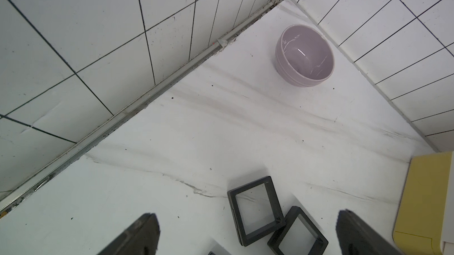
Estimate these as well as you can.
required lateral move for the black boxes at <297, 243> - Right.
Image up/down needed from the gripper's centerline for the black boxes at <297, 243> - Down.
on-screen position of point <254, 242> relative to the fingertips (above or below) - Below.
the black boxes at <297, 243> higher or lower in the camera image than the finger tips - Lower.
